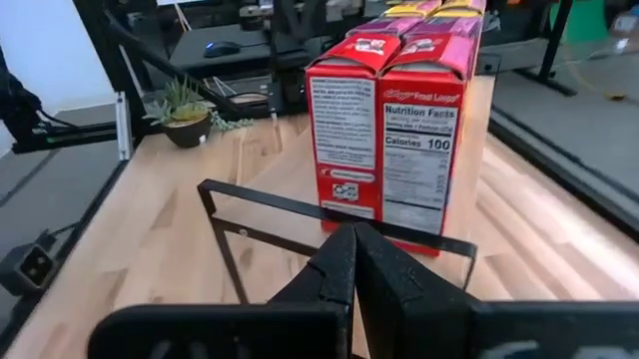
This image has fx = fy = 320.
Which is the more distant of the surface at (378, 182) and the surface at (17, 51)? The farther one is the surface at (17, 51).
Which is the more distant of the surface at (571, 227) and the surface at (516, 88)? The farther one is the surface at (516, 88).
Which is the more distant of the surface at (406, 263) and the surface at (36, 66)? The farther one is the surface at (36, 66).
